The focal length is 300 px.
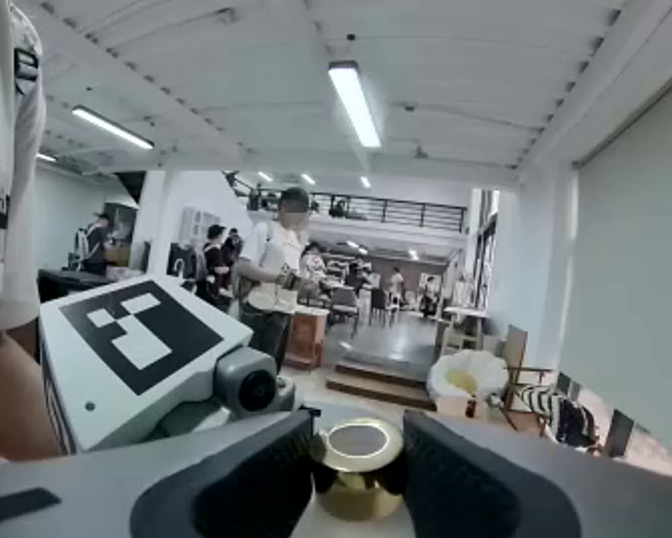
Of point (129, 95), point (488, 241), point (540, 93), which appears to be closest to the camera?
point (540, 93)

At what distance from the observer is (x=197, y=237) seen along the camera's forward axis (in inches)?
200.33

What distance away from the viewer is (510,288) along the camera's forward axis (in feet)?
11.398

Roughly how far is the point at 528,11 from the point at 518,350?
3.020 meters

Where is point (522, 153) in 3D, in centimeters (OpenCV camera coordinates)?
(220.9, -138.4, 309.2)

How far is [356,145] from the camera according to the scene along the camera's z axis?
11.408 ft

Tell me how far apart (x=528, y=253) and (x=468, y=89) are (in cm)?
188.7

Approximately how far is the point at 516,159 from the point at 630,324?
102.96 inches

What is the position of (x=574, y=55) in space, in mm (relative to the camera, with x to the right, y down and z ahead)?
(1622, -1486, 1458)

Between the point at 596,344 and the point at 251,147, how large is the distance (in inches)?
189.85

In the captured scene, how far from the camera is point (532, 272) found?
9.224 ft

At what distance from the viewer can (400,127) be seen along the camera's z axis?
10.340 ft

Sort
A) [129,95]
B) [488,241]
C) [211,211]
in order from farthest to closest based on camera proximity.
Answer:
[211,211], [488,241], [129,95]

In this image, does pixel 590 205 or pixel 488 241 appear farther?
pixel 488 241

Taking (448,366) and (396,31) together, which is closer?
(396,31)

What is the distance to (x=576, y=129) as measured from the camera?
74.76 inches

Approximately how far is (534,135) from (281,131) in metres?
3.032

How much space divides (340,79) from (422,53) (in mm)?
686

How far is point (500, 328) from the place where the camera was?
11.959ft

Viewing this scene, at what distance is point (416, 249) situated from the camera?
488.5cm

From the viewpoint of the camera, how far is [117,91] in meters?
2.827

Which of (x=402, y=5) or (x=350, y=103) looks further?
(x=350, y=103)

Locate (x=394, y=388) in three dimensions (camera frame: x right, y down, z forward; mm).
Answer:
(677, 1420, 3406)
